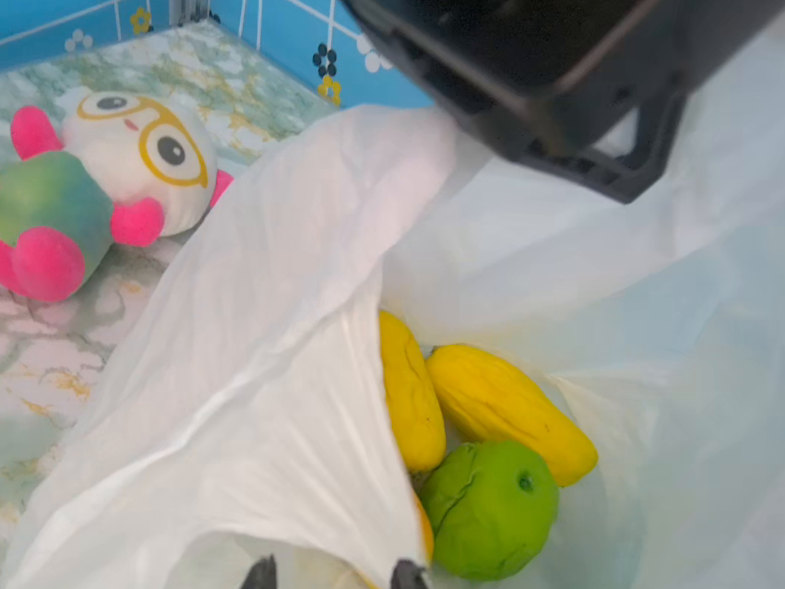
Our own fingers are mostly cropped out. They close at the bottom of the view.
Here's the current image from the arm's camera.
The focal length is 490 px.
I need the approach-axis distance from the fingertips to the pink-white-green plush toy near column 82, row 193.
267 mm or so.

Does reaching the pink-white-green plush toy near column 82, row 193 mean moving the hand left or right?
My answer: left.

